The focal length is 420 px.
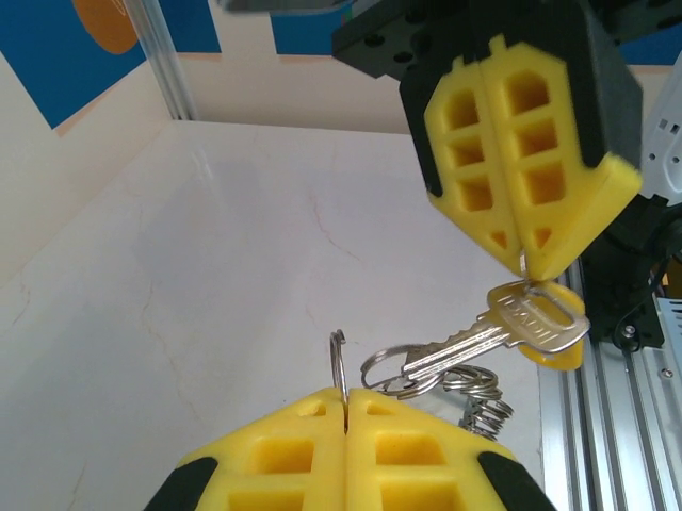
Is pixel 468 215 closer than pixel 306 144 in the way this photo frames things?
Yes

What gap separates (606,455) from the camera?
376mm

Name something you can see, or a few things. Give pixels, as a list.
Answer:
- keyring (339, 363)

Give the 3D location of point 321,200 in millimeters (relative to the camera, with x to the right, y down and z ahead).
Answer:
(-32, -84, 653)

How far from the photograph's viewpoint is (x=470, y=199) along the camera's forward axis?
0.410 ft

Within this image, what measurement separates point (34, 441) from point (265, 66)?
0.668 m

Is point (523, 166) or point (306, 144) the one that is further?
point (306, 144)

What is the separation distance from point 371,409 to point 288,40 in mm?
770

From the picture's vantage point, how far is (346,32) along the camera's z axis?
0.444 feet

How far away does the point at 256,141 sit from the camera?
79.1 cm

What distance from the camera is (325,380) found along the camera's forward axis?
44.7 cm

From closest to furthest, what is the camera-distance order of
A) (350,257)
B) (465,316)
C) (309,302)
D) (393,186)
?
1. (465,316)
2. (309,302)
3. (350,257)
4. (393,186)

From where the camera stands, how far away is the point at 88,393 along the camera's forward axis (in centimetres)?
45.9

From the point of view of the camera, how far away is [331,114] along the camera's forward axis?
2.649 feet

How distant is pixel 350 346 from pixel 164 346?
22.0cm

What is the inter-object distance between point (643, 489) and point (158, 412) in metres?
0.460

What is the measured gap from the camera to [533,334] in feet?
0.373

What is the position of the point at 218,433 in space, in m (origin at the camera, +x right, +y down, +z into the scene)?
(-0.123, 0.179, 0.417)
